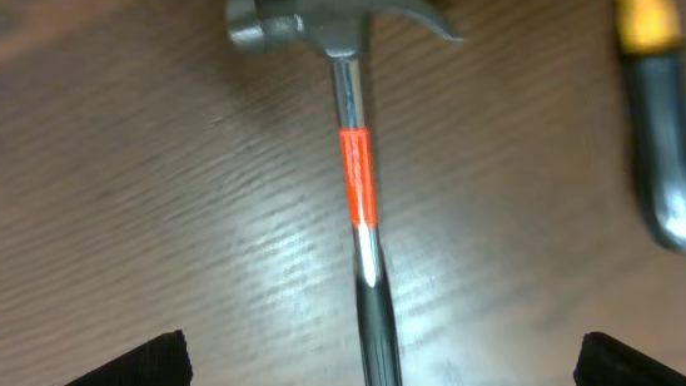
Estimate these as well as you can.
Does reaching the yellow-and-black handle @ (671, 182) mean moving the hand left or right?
The yellow-and-black handle @ (671, 182)? right.
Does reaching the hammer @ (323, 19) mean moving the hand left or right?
The hammer @ (323, 19)? left.
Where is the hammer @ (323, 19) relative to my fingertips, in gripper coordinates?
Shift 16 mm left, 74 mm up and 52 mm forward.
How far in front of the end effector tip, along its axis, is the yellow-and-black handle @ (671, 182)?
58 mm forward.
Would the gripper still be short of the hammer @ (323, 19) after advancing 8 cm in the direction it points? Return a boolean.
false
